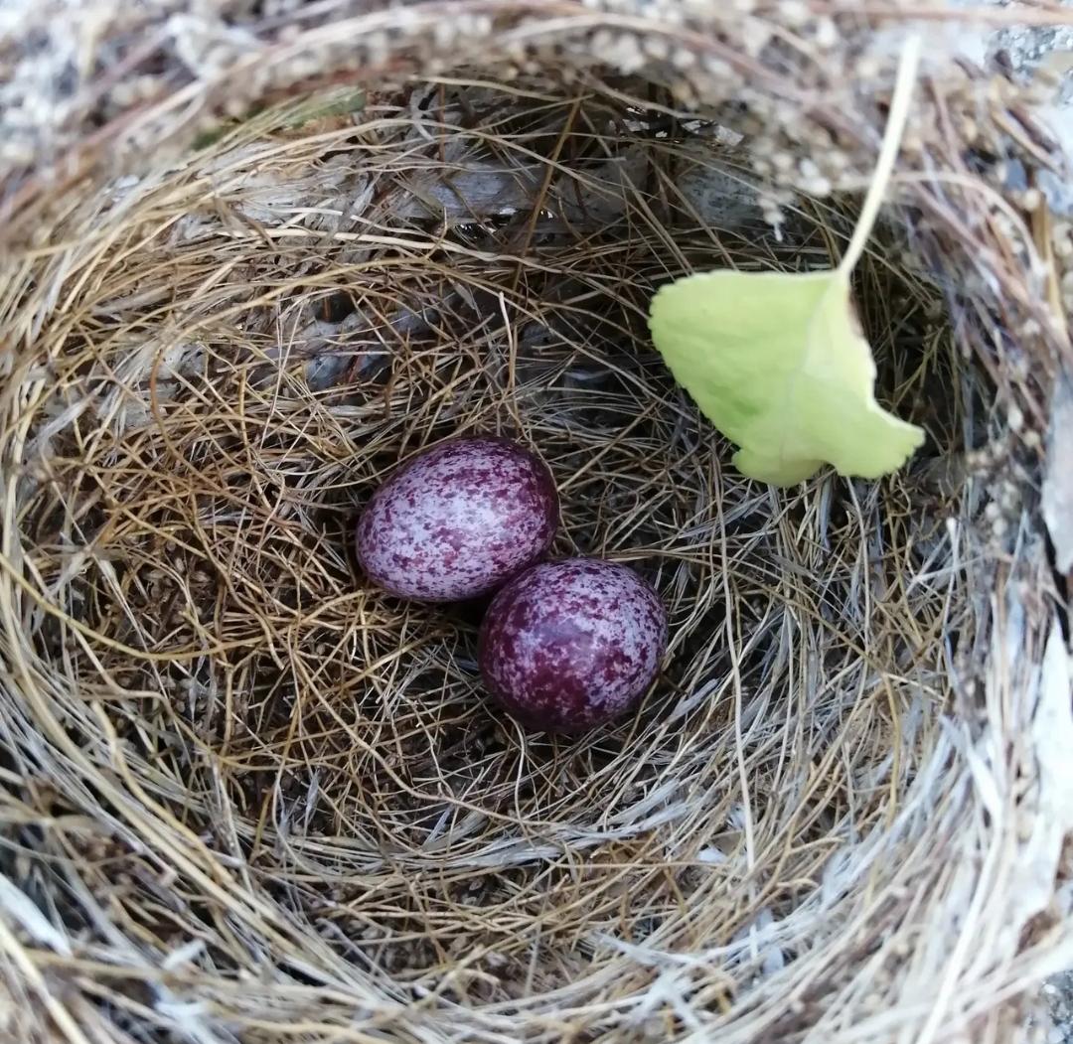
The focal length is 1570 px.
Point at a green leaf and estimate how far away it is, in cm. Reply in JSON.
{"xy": [780, 372], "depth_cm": 13.6}
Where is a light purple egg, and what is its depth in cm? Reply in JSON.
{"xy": [458, 521], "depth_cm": 16.5}
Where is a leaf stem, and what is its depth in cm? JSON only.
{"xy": [885, 154], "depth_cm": 12.1}
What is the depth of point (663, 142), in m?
0.161
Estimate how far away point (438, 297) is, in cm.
17.6
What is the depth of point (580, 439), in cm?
18.2
